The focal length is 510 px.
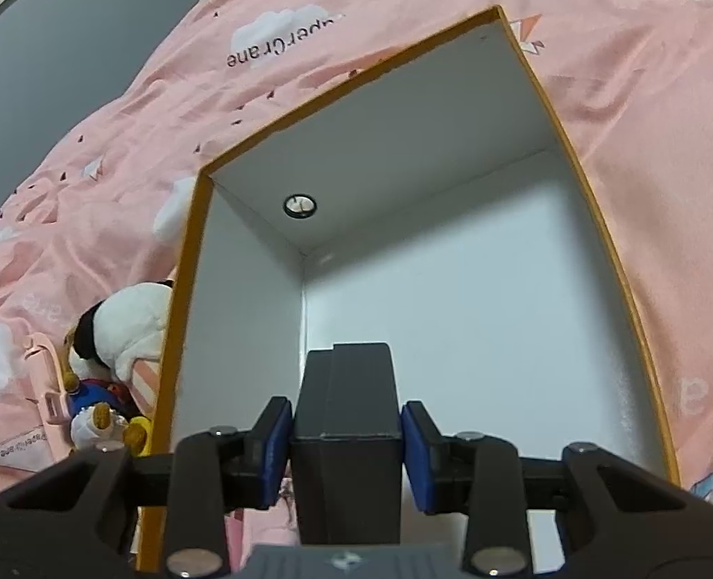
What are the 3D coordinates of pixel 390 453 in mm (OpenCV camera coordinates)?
(8, 40, 123)

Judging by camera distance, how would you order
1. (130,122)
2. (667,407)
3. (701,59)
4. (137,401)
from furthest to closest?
(130,122) → (137,401) → (701,59) → (667,407)

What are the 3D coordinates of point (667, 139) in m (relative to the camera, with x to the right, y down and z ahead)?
(0.183, -0.088, 0.258)

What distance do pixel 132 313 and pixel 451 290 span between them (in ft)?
0.770

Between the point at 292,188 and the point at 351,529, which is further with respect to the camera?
the point at 292,188

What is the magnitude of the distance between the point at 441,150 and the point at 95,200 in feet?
1.397

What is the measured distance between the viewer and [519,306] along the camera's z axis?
11.38 inches

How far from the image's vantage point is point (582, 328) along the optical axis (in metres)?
0.262

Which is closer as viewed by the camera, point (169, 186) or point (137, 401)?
point (137, 401)

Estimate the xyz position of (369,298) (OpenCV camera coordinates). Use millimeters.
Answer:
(9, 6, 353)

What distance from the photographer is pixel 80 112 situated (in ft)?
5.026

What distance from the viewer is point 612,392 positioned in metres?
0.236

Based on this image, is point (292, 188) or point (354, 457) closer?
point (354, 457)

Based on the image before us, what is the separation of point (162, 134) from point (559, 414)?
555mm

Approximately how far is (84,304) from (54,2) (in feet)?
5.148

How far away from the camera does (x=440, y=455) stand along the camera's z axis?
10.2cm

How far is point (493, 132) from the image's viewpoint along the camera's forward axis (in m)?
0.315

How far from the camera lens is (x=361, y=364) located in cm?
15.7

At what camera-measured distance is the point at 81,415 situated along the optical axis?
358 mm

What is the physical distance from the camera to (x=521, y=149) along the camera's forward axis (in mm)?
326

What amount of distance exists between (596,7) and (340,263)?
38.1 cm

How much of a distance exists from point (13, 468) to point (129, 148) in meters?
0.432

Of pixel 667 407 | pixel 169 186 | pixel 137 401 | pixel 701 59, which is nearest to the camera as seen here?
pixel 667 407
